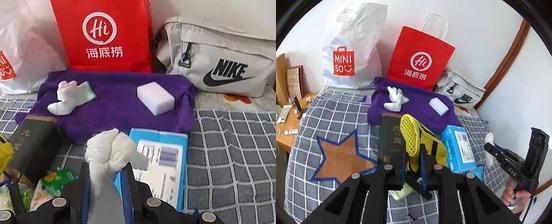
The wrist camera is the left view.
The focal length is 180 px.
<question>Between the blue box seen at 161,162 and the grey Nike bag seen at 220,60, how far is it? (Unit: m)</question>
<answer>~0.298 m</answer>
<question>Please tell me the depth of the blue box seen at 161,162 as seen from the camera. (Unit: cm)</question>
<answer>~23.2 cm</answer>
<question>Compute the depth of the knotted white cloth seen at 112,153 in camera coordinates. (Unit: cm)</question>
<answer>~11.2 cm</answer>
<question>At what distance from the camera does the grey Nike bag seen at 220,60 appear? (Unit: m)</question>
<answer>~0.390 m</answer>
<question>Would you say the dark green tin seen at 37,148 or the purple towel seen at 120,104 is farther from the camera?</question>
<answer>the purple towel</answer>
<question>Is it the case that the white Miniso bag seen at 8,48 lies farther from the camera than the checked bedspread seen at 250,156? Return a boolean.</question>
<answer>true</answer>
